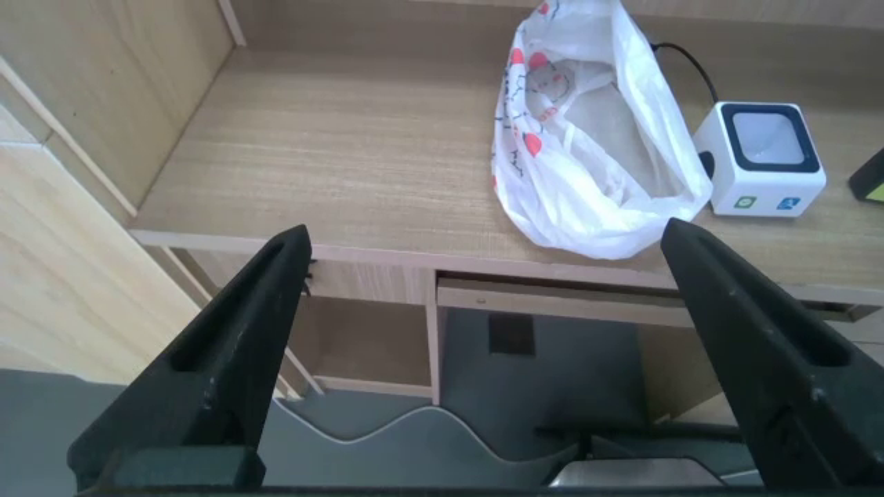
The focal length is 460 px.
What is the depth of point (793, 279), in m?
0.449
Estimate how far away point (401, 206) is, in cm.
48.2
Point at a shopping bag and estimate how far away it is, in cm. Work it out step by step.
Location: (580, 138)
Edge pixels: (492, 171), (670, 92)
Size in pixels = sqrt((670 - 492)**2 + (171 - 92)**2) = 195 px
Actual size ~ 20.2 cm
Distance from the camera = focal length * actual size / size in pixels = 460 * 20.2 / 195 = 47.7 cm
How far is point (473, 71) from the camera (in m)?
0.613
